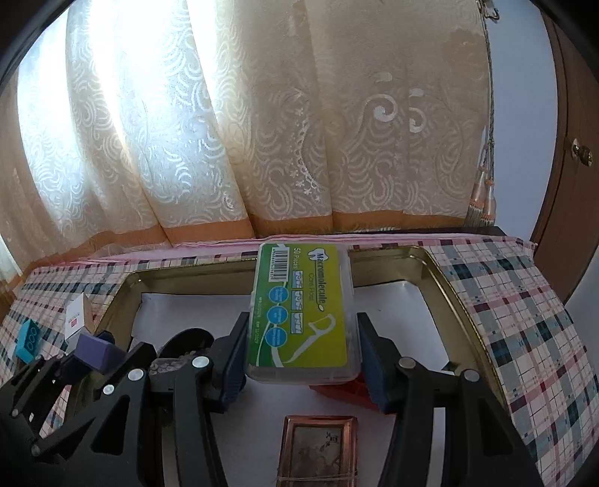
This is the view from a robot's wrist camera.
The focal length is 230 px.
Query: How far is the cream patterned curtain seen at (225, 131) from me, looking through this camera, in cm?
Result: 22 centimeters
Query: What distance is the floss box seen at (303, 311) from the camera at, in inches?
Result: 4 inches
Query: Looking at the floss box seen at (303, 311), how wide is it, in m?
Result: 0.05 meters
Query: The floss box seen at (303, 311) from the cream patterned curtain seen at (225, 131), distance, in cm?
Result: 22 centimeters
